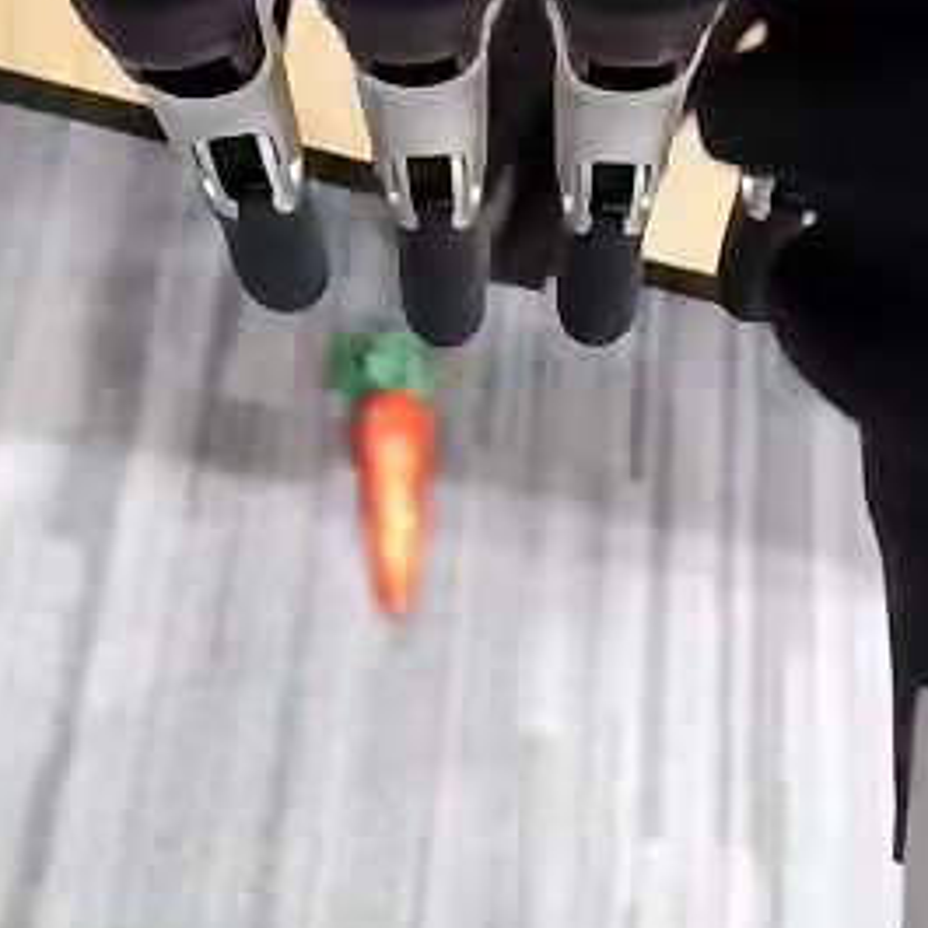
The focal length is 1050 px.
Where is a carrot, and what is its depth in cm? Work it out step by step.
Location: (390, 432)
Edges: (392, 390), (392, 614)
Apparent size = 614 - 390 = 224 px
Actual size ≈ 14.5 cm
Depth = focal length * actual size / apparent size = 1050 * 14.5 / 224 = 68.0 cm
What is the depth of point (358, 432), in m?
0.69
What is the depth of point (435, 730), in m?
0.67
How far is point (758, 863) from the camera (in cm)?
70.7
